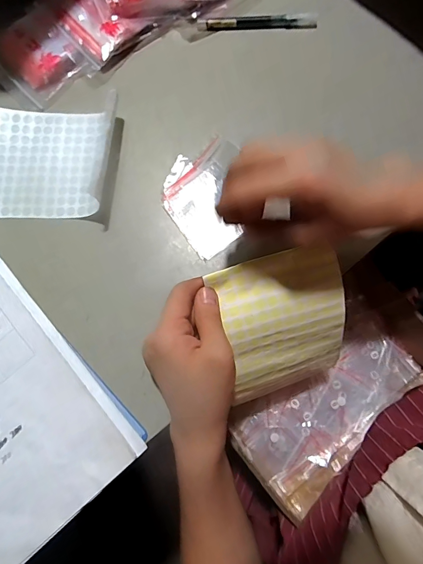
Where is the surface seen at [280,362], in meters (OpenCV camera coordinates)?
(0.068, 0.080, 0.354)

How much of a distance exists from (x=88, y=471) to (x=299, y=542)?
0.595ft

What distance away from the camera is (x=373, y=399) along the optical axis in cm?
43.3

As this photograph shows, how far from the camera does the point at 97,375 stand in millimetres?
338

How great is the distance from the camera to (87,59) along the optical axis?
15.61 inches

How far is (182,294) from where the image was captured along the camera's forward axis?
300 mm

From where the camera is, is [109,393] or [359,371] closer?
[109,393]

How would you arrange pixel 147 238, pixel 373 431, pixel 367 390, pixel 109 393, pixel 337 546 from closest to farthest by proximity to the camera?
pixel 337 546 < pixel 373 431 < pixel 109 393 < pixel 147 238 < pixel 367 390

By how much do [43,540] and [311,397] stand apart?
301 mm

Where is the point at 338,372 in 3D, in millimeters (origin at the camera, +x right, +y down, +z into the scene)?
(153, 109, 434)

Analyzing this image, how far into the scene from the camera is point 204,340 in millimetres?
288

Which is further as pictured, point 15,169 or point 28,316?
point 15,169

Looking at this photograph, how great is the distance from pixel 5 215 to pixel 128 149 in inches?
5.79

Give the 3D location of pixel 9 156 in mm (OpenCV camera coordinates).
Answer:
(-219, -137, 392)

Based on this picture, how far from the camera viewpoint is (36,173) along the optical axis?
390 millimetres

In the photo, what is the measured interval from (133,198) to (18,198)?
4.75 inches

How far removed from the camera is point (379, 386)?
0.439 meters

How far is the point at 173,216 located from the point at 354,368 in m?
0.282

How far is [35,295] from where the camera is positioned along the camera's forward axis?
352 mm

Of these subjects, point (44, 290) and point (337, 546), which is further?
point (44, 290)

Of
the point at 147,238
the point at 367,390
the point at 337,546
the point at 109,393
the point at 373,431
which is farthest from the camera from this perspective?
the point at 367,390

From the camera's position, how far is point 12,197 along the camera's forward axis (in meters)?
0.384

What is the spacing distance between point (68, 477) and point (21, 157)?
326 millimetres
